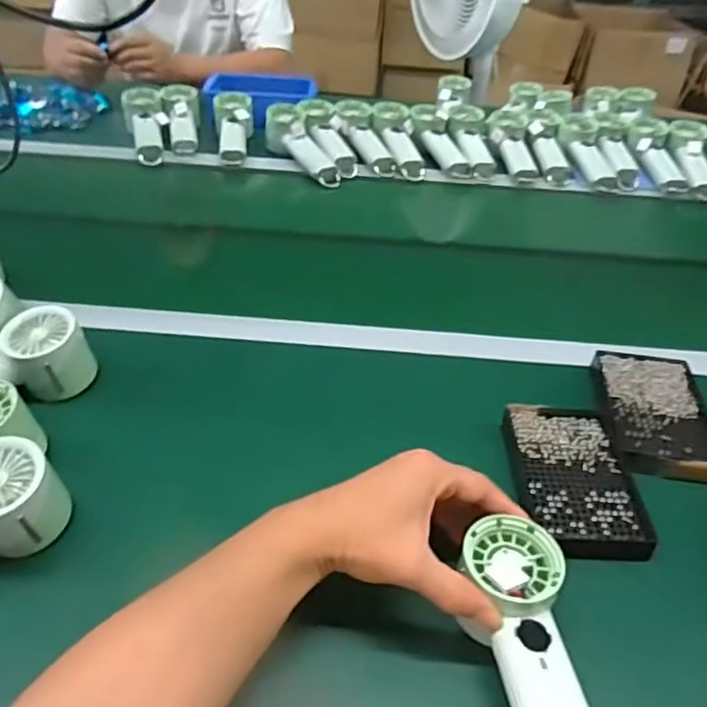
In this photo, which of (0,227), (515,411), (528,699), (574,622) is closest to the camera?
(528,699)

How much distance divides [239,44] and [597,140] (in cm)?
83.4

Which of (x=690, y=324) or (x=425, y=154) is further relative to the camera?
(x=690, y=324)

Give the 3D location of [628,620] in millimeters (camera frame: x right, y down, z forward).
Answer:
(214, 207, 481)

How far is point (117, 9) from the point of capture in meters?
1.414

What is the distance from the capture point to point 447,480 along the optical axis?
40.1 cm

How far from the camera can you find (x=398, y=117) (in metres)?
1.082

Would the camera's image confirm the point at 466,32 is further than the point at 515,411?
Yes

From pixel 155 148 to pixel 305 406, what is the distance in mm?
639

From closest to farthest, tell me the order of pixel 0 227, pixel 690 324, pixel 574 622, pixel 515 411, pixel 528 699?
pixel 528 699 < pixel 574 622 < pixel 515 411 < pixel 0 227 < pixel 690 324

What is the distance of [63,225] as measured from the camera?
117.2cm

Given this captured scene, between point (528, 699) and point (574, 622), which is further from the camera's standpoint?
point (574, 622)

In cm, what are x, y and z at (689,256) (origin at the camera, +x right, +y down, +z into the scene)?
(87.5, -25.2, 161.9)

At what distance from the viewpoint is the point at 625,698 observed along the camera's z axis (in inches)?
18.43

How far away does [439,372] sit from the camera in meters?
0.596

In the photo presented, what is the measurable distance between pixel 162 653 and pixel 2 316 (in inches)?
14.49

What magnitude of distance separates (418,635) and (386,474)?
130 mm

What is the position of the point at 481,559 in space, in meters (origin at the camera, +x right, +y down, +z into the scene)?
(0.083, 0.135, 0.405)

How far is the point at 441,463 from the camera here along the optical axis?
404 mm

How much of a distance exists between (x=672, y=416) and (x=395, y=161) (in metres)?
0.618

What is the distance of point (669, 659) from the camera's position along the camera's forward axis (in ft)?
1.514

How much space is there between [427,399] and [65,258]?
0.910 meters

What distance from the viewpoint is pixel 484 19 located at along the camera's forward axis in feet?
4.159
